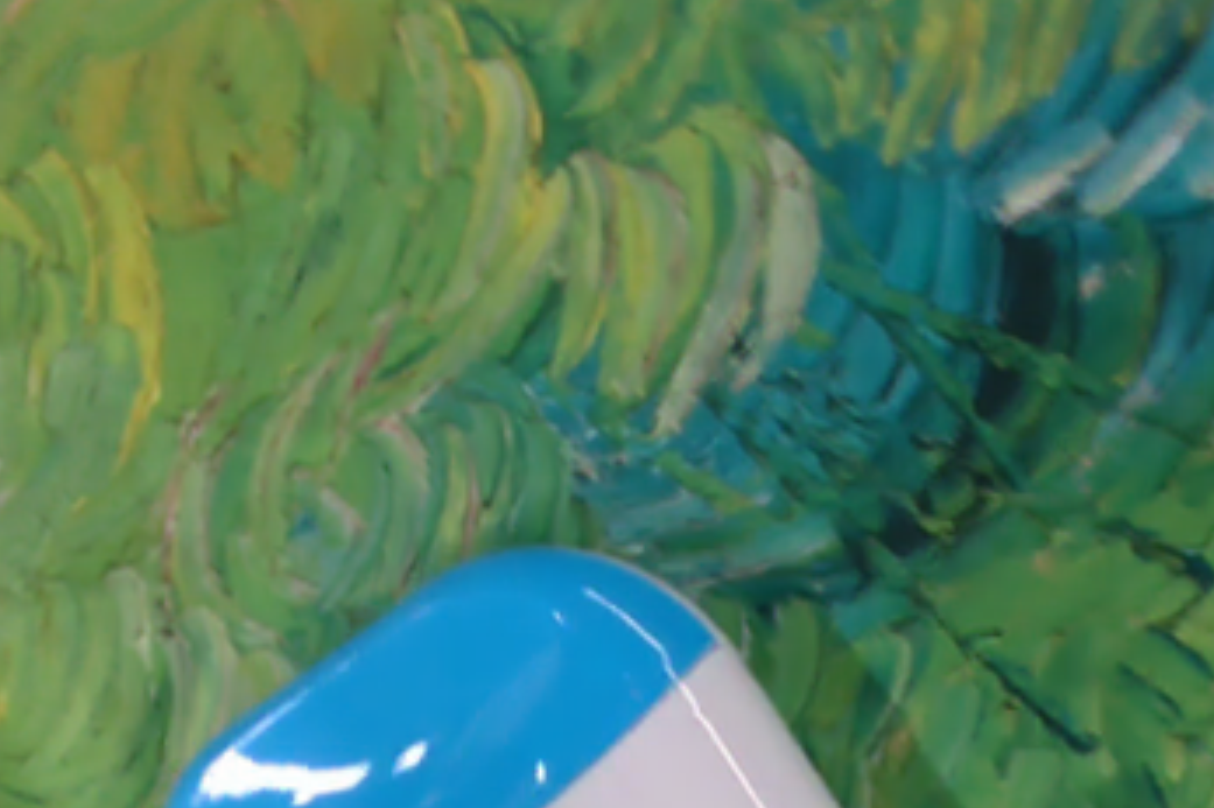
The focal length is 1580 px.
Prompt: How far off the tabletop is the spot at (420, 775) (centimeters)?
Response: 2.4 centimetres.

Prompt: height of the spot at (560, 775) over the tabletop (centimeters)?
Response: 2.5 centimetres.

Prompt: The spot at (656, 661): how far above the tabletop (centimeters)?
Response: 2.0 centimetres.

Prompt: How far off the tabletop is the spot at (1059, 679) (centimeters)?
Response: 0.0 centimetres.

